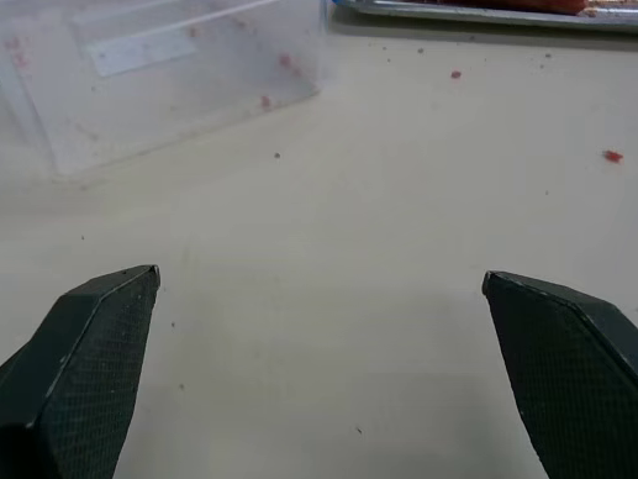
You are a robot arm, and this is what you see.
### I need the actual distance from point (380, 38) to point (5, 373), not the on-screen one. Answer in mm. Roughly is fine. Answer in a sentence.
The estimated distance from point (5, 373) to point (380, 38) is 250 millimetres.

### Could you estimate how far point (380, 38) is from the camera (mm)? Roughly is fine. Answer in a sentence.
Point (380, 38) appears at a camera distance of 264 millimetres.

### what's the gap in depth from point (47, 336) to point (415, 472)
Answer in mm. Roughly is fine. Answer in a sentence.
From the viewpoint, point (415, 472) is farther than point (47, 336) by approximately 37 millimetres.

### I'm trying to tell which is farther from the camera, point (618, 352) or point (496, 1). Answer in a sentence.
From the camera's viewpoint, the farther of point (618, 352) and point (496, 1) is point (496, 1).

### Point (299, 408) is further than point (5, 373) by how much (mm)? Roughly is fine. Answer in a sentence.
With point (5, 373) set to zero depth, point (299, 408) sits at 54 millimetres.

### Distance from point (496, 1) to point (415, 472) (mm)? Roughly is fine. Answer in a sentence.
The distance separating point (415, 472) and point (496, 1) is roughly 275 millimetres.

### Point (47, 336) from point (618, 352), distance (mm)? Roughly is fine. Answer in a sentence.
Taking depth into account, point (47, 336) and point (618, 352) are 78 millimetres apart.

